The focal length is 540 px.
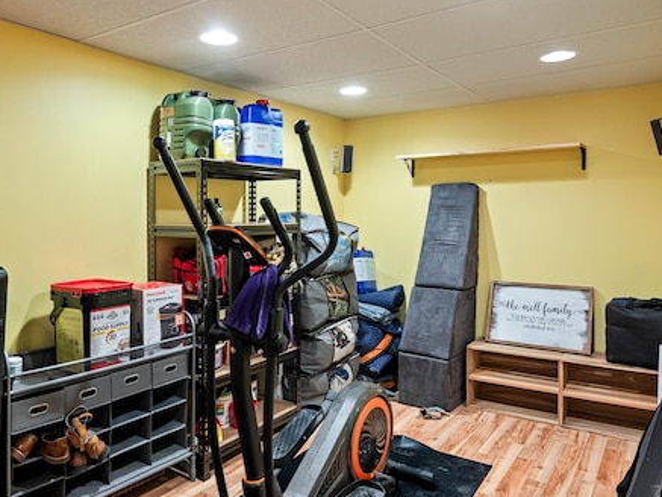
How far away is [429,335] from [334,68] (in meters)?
2.00

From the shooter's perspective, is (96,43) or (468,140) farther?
(468,140)

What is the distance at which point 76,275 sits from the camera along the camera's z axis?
108 inches

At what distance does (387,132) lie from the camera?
4685mm

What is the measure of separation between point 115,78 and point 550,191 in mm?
3015

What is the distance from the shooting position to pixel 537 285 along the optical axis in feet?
13.3

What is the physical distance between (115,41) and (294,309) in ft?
6.30

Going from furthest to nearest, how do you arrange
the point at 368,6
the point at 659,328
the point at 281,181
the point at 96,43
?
the point at 281,181
the point at 659,328
the point at 96,43
the point at 368,6

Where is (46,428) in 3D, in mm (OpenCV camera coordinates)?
(-1219, 767, 2326)

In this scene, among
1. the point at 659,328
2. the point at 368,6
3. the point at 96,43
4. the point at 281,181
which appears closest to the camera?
the point at 368,6

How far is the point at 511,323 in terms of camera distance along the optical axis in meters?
4.07

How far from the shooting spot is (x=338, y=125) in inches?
189

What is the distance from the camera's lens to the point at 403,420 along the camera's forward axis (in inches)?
147

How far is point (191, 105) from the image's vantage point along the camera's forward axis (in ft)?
9.63

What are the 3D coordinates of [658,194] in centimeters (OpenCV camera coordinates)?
(215, -36, 362)

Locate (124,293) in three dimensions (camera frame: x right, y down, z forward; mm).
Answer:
(-973, 210, 2557)

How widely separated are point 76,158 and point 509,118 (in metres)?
3.02

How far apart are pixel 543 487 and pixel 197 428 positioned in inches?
71.1

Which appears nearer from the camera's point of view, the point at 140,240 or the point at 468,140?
the point at 140,240

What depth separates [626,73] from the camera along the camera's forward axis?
131 inches

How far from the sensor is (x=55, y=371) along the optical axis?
2.40m

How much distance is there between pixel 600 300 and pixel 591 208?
646 millimetres

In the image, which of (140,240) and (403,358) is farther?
(403,358)
